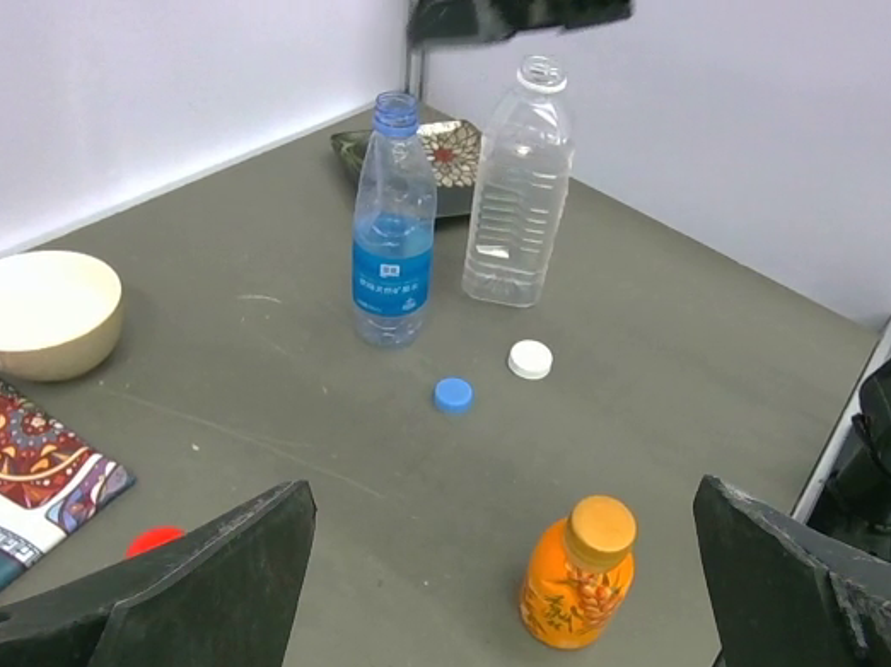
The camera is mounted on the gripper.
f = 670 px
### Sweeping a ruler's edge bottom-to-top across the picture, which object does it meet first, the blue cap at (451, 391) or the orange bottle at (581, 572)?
The orange bottle.

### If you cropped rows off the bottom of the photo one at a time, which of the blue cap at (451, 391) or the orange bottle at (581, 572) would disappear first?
The orange bottle.

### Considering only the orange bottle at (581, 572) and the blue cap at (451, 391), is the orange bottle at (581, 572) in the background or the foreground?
The foreground.

